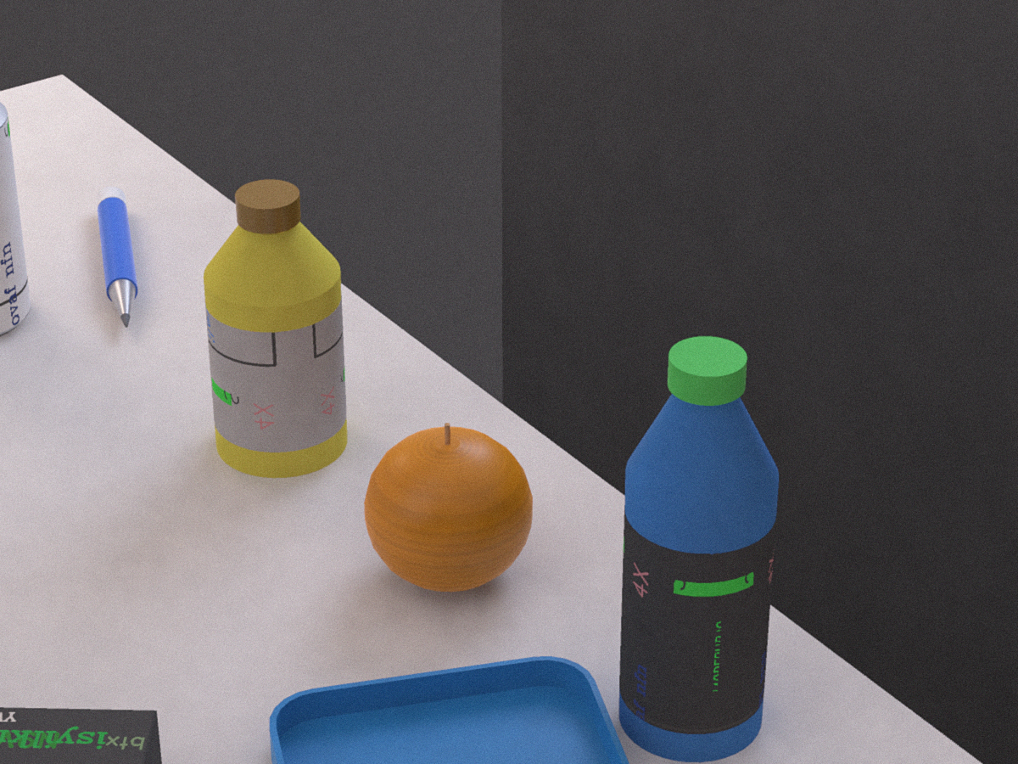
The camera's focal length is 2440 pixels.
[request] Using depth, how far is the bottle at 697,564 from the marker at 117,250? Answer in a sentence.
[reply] As the crow flies, the bottle at 697,564 to the marker at 117,250 is 0.51m.
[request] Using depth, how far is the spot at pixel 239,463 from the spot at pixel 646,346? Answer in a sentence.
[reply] As the crow flies, the spot at pixel 239,463 to the spot at pixel 646,346 is 0.63m.
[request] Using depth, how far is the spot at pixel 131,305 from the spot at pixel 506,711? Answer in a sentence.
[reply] As the crow flies, the spot at pixel 131,305 to the spot at pixel 506,711 is 0.39m.
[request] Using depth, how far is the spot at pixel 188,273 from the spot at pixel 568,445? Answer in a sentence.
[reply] As the crow flies, the spot at pixel 188,273 to the spot at pixel 568,445 is 0.60m.
